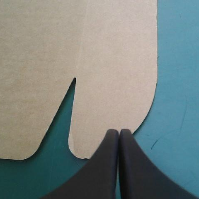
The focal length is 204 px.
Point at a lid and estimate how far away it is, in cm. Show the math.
Location: (112, 82)
Edge pixels: (77, 74), (155, 83)
Size in pixels = sqrt((155 - 77)**2 + (83 - 74)**2) = 79 px
Physical size ~ 9.6 cm
Distance from the camera = focal length * physical size / size in pixels = 204 * 9.6 / 79 = 24.8 cm
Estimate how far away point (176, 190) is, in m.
0.06
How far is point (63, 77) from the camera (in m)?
0.25
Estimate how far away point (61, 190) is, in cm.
6.2
